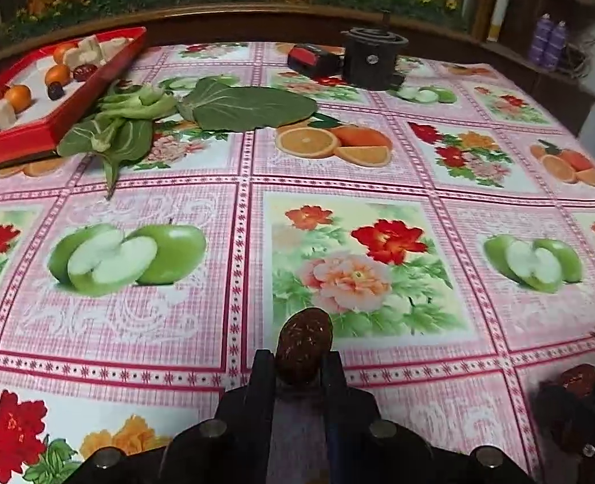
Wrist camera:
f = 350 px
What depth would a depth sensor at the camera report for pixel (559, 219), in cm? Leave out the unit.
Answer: 18.8
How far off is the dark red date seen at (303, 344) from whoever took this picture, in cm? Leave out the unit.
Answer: 10.3
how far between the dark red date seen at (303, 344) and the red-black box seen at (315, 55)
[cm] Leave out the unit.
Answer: 28.6
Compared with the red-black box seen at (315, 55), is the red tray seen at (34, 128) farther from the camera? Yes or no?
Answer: No.
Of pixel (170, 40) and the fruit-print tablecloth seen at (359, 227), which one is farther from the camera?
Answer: pixel (170, 40)
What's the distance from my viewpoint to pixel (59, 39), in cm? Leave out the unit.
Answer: 69.8
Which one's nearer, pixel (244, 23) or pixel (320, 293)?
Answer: pixel (320, 293)
